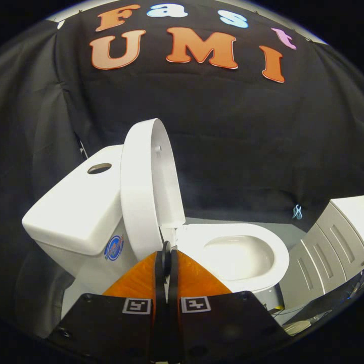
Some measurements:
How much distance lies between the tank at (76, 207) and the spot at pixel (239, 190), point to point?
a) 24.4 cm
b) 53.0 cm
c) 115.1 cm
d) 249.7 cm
c)
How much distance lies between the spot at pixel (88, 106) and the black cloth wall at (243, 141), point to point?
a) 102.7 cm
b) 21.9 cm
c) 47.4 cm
a)
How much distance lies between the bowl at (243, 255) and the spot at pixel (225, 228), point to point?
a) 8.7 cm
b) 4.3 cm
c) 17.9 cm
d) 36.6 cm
c)
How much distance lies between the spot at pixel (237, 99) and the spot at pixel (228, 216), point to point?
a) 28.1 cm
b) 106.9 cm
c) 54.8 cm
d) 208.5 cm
b)
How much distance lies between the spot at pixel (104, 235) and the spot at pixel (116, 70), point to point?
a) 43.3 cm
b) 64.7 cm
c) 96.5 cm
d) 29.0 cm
c)
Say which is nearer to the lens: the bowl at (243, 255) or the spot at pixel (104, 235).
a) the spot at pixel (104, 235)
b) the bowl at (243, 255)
a)
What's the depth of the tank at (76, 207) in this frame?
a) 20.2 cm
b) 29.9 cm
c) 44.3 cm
a)
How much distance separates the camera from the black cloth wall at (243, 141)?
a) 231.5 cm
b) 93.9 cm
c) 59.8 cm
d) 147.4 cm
b)
